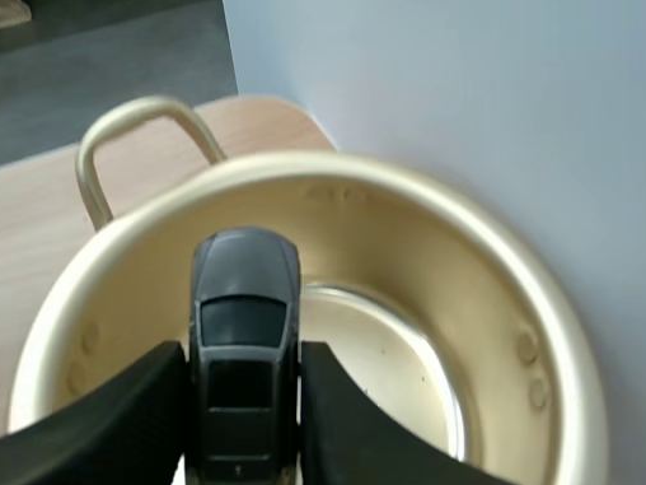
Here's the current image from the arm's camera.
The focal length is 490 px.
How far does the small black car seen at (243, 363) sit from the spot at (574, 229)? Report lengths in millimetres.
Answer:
108
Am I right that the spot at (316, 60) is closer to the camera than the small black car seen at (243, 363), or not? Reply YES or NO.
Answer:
NO
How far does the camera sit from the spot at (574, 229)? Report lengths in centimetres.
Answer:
15
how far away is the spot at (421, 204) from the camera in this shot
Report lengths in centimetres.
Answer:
17
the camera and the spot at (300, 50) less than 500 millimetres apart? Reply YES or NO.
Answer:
YES
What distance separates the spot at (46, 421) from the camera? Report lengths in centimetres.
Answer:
7
